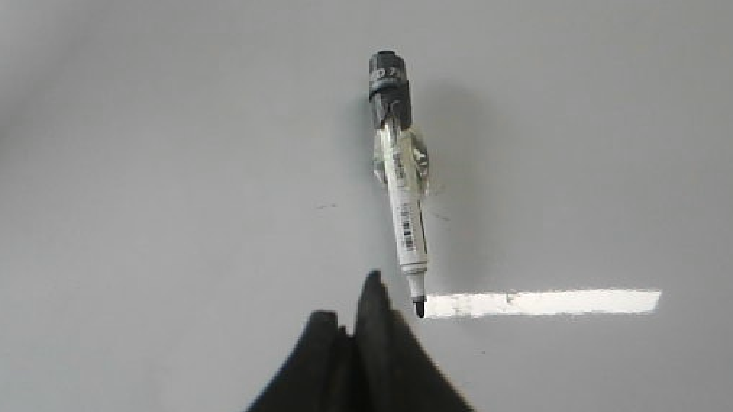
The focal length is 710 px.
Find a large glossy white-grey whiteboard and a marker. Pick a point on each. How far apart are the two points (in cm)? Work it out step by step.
Large glossy white-grey whiteboard: at (141, 190), depth ≈ 38.0 cm
Marker: at (401, 151), depth ≈ 35.1 cm
Offset in the image plane ≈ 13.9 cm
Depth offset = 38.0 - 35.1 = 2.9 cm
Total distance = √(offset in the image plane² + depth offset²) = √(13.9² + 2.9²) = 14.2 cm
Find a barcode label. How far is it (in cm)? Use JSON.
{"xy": [404, 208], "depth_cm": 34.8}
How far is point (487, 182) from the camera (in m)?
0.375
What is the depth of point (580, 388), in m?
0.349
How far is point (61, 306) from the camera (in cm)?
36.6
